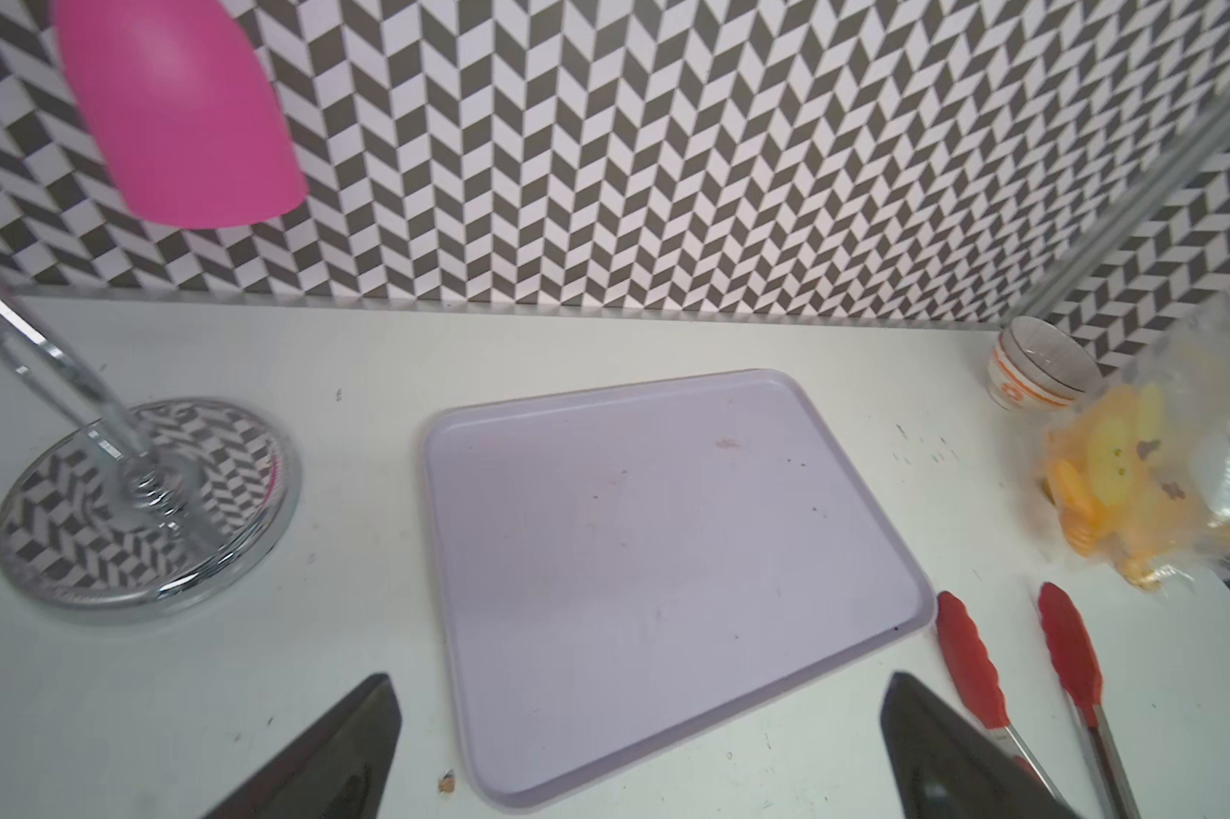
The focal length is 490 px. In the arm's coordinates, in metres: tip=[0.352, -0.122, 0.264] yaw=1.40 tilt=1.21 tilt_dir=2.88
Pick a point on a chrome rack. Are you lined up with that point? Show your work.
Chrome rack: at (148, 505)
Spot straight below the gripper: (503, 805)
Gap right in the picture ≈ -0.240 m
Gap up in the picture ≈ 0.135 m
Picture right, in the arm's axes = (cos(yaw), sin(yaw)) = (cos(1.40), sin(1.40)) = (0.170, 0.985)
Picture up, in the arm's axes = (-sin(yaw), cos(yaw)) = (-0.985, 0.170)
Move = gap right · picture right + gap up · picture up = -0.240 · (0.170, 0.985) + 0.135 · (-0.985, 0.170) = (-0.174, -0.213) m
Goal = tip + move = (0.352, -0.122) + (-0.174, -0.213) = (0.178, -0.335) m
Length of the move = √((-0.174)² + (-0.213)²) = 0.275 m
Lined up (within 0.02 m)? 0.275 ≥ 0.02, so no
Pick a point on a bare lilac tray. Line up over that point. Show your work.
Bare lilac tray: at (632, 550)
Spot straight below the gripper: (503, 805)
Gap right in the picture ≈ 0.082 m
Gap up in the picture ≈ 0.149 m
Picture right, in the arm's axes = (cos(yaw), sin(yaw)) = (cos(1.40), sin(1.40)) = (0.170, 0.985)
Picture up, in the arm's axes = (-sin(yaw), cos(yaw)) = (-0.985, 0.170)
Move = gap right · picture right + gap up · picture up = 0.082 · (0.170, 0.985) + 0.149 · (-0.985, 0.170) = (-0.133, 0.106) m
Goal = tip + move = (0.352, -0.122) + (-0.133, 0.106) = (0.219, -0.016) m
Length of the move = √((-0.133)² + 0.106²) = 0.170 m
Already lined up (within 0.02 m)? 0.170 ≥ 0.02, so no
